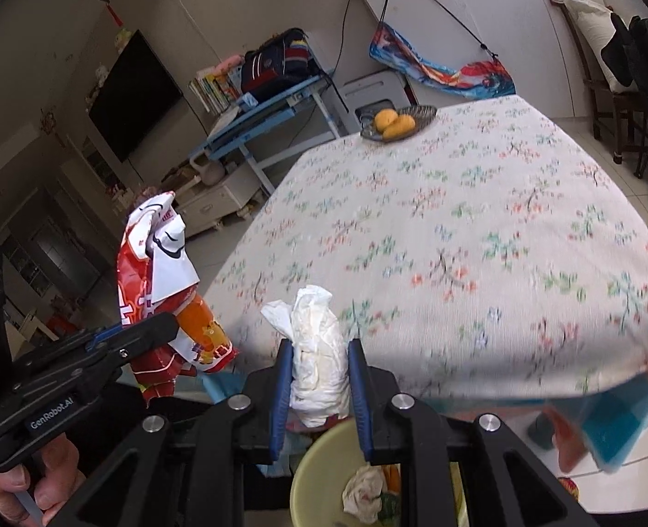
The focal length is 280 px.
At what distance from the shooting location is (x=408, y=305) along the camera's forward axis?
195 mm

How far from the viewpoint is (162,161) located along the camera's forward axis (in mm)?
2131

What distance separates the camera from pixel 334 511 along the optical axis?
0.308 meters

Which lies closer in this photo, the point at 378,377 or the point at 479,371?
the point at 378,377

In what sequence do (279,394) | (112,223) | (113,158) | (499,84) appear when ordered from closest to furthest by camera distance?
(279,394), (499,84), (113,158), (112,223)

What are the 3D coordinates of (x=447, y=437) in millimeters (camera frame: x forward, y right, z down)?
(67, 37, 51)

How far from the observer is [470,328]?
0.511 ft

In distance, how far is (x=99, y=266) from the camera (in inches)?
142.01

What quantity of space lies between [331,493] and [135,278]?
0.404 metres

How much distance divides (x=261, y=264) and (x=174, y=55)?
202.2 centimetres

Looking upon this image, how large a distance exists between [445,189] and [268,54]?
116.9cm

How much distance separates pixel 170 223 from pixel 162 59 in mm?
2151

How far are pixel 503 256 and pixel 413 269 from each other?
7.4 centimetres

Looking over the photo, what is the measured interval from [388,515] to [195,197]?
1982mm

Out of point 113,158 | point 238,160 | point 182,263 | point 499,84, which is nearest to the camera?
point 182,263

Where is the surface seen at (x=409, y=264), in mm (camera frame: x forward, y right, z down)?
(227, 70, 1)

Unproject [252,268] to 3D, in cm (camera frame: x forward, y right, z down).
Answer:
(35.0, -9.0, 0.5)

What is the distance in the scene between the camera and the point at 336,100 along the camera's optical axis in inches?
48.32

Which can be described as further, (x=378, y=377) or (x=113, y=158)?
(x=113, y=158)

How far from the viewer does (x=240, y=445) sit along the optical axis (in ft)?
0.214

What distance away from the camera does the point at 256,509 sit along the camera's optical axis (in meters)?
0.325

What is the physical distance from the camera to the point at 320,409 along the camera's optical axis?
4.27 inches

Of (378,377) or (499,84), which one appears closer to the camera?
(378,377)
